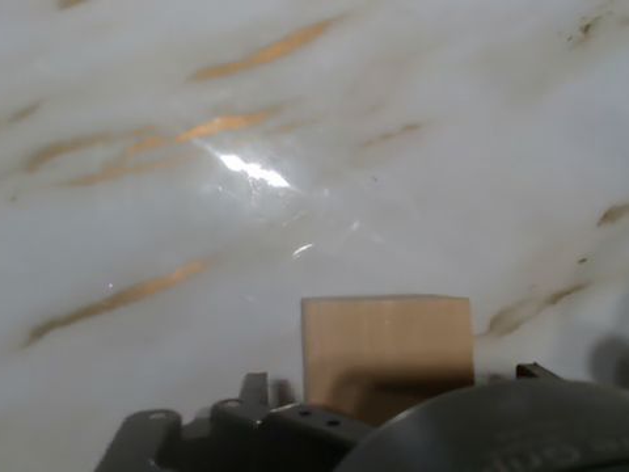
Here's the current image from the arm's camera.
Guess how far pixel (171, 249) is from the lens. about 26.6 cm
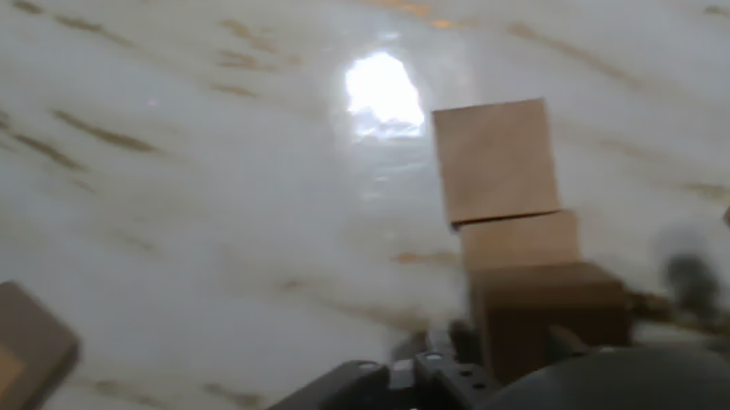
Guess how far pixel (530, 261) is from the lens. about 30.7 cm
